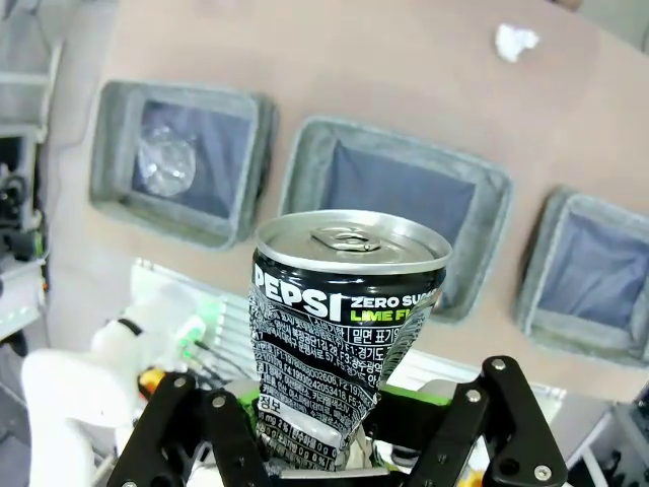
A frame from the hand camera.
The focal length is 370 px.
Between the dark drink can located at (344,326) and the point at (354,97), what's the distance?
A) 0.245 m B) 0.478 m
B

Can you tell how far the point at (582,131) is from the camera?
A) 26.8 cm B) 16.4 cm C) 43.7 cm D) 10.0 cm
C

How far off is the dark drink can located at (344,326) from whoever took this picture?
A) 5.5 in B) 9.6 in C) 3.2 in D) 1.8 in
C

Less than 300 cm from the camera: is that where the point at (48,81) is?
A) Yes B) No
A

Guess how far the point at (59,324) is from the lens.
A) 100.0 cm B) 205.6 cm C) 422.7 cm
B

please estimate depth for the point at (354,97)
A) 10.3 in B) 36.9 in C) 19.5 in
C

